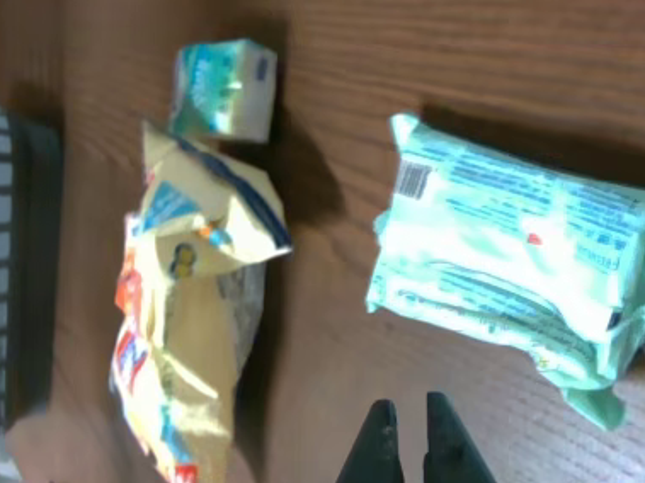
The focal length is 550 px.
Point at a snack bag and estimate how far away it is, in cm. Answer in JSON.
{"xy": [205, 235], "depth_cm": 26.2}
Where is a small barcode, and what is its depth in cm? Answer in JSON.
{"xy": [412, 176], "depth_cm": 20.5}
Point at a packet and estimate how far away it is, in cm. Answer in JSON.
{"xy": [530, 255], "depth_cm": 17.4}
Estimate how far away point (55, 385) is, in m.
0.59
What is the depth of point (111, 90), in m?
0.46
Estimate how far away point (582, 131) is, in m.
0.19
